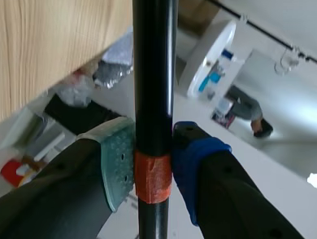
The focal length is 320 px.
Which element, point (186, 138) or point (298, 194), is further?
point (298, 194)

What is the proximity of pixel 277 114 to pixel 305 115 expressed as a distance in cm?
19.7

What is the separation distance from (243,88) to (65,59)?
2.01m

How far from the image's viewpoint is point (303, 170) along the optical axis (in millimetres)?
2153

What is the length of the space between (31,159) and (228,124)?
4.503 feet

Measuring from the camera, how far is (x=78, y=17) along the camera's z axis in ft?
1.12

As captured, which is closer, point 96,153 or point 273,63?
point 96,153

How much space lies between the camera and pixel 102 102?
7.470ft

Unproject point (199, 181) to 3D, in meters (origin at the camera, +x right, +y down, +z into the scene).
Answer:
(0.013, 0.020, 0.101)

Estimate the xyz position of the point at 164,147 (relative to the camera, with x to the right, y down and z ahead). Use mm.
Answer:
(2, 9, 110)

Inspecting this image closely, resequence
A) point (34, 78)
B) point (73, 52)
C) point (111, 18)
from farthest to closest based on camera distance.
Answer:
1. point (111, 18)
2. point (73, 52)
3. point (34, 78)

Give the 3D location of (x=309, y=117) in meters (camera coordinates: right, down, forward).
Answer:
(1.072, -0.018, 2.181)

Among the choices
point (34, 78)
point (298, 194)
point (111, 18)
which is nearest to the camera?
point (34, 78)

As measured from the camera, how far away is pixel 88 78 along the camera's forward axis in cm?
185.5

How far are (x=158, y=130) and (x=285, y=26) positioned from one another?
89.89 inches

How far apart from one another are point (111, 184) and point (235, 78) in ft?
7.30

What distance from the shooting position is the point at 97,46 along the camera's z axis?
423mm

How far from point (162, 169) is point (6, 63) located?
0.23 meters

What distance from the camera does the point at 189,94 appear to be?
82.01 inches

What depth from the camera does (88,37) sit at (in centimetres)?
38.4

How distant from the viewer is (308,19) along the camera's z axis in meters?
1.89

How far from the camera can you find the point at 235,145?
2209mm

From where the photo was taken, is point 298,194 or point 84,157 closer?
point 84,157
